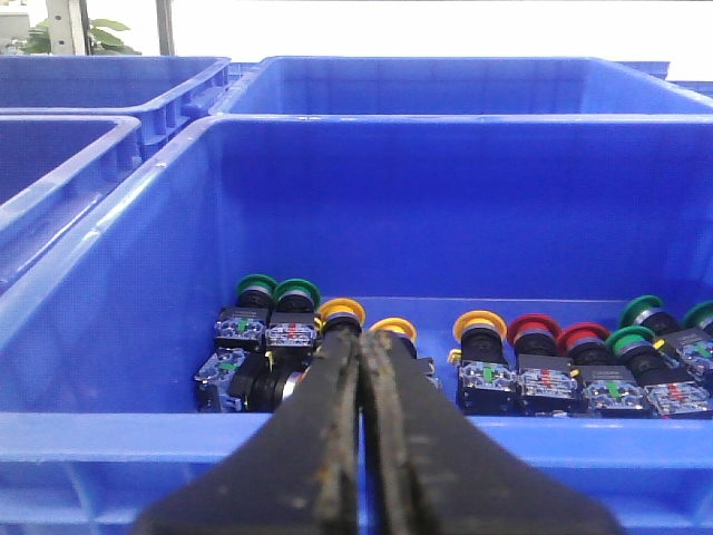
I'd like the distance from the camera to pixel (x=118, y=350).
0.248 m

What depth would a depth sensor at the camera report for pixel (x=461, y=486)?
0.060 m

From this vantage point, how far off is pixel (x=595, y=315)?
0.451 m

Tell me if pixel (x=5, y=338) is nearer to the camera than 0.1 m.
no

